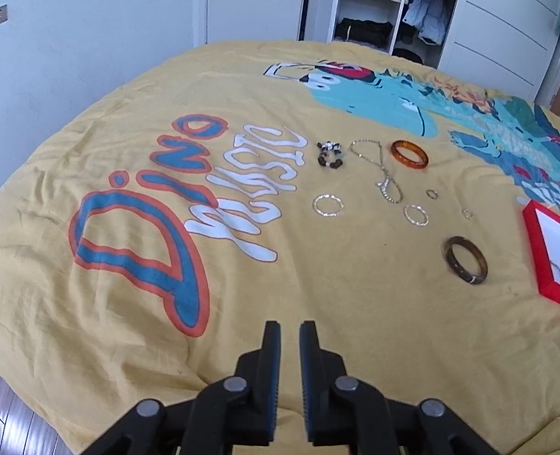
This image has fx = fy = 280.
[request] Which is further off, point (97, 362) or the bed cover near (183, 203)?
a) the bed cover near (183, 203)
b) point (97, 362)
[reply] a
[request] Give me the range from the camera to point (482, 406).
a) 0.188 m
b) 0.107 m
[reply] a
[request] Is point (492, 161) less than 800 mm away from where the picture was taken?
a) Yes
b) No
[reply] a
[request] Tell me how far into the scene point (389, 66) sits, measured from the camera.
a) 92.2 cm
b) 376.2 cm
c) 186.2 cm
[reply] a
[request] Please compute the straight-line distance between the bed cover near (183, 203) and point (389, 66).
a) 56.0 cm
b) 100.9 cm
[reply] b
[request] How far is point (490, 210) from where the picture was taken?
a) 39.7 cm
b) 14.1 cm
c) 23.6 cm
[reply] a
